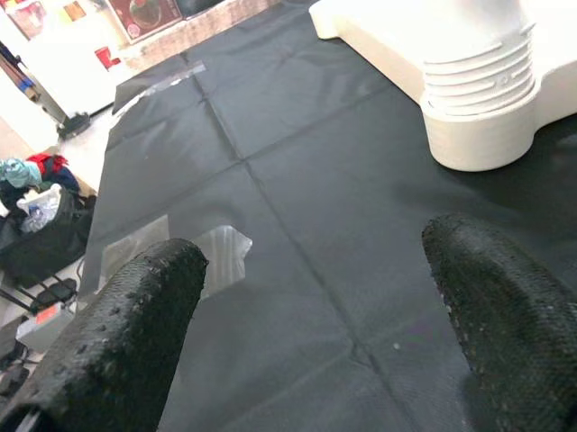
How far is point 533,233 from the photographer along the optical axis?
0.172m

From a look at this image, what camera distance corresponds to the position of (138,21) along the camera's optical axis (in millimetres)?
1070

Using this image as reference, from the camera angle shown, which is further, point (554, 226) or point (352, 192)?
point (352, 192)

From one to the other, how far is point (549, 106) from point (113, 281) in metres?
0.244

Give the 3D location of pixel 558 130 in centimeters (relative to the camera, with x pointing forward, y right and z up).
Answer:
(21.5, 15.7, 5.1)

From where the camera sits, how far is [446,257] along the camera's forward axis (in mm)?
87

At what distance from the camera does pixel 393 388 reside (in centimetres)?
14.3

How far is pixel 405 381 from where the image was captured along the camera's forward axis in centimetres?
14.3

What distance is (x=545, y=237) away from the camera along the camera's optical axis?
0.168 m

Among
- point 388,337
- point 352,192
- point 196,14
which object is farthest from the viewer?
point 196,14

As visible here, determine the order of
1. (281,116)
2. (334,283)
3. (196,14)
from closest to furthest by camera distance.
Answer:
1. (334,283)
2. (281,116)
3. (196,14)

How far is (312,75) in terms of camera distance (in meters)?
0.399

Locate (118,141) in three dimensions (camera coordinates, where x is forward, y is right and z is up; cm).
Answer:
(47.0, -22.7, 9.7)

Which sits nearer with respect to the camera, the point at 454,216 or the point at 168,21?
the point at 454,216

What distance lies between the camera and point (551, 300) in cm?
6.1

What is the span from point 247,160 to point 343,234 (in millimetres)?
134

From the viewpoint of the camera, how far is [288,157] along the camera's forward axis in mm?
292

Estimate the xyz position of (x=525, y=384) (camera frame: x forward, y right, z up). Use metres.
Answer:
(0.061, 0.039, -0.028)

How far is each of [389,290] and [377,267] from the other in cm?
1.5

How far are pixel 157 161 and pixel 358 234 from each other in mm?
258

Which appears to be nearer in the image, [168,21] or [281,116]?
[281,116]

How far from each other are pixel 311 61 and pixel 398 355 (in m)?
0.368
